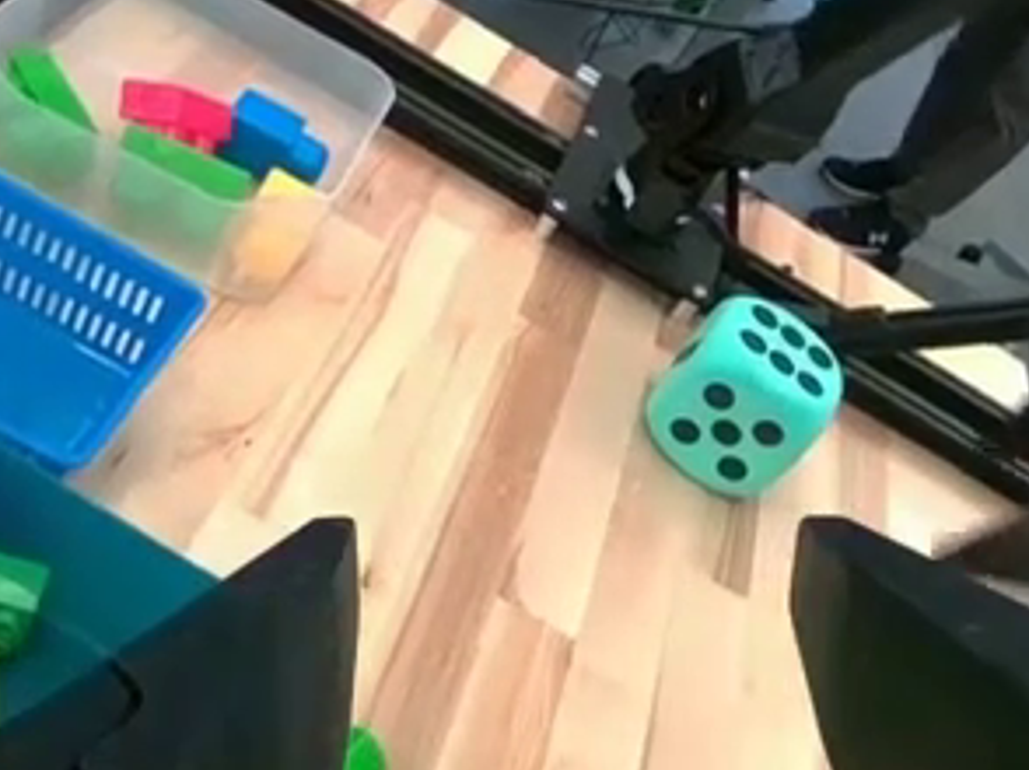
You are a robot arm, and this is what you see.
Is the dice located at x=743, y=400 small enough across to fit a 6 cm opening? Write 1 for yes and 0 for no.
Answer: 0
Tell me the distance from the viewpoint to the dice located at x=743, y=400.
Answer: 59.7 cm
